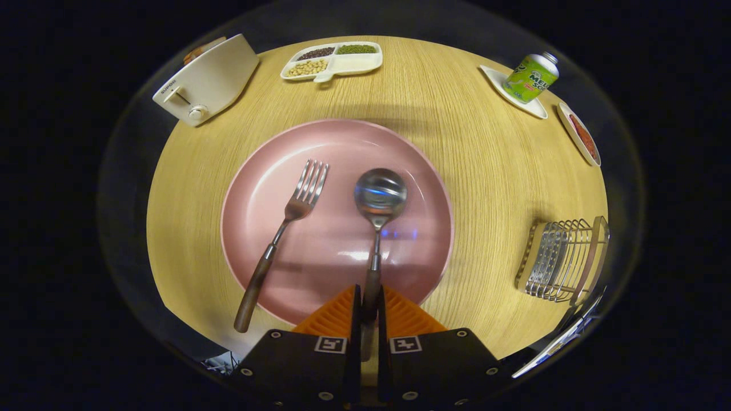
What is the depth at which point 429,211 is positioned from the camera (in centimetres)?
16.1

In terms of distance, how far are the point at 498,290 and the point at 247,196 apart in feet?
0.995

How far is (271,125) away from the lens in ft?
0.634

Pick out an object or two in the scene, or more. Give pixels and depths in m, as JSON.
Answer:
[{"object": "pink plate", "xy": [269, 177], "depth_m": 0.169}, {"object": "table", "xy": [473, 142], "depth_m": 0.185}, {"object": "spoon", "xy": [377, 228], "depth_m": 0.156}]

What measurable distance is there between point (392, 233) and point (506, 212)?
140 millimetres

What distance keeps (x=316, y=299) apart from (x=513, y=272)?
22.6 cm

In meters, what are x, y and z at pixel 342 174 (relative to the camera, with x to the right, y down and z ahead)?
(-0.027, -0.043, 0.175)

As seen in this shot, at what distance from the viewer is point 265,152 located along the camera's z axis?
0.152m

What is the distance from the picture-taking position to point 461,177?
0.594ft

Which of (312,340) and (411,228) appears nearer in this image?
(312,340)

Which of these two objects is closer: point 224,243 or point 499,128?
point 224,243

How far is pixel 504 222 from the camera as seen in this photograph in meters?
0.173

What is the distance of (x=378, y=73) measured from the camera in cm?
20.3

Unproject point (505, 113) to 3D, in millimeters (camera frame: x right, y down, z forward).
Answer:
(209, -177, 191)

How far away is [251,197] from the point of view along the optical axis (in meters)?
0.163

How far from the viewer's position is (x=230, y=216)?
0.146 meters

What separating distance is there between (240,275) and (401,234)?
16.3 cm

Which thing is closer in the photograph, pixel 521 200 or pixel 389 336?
pixel 389 336
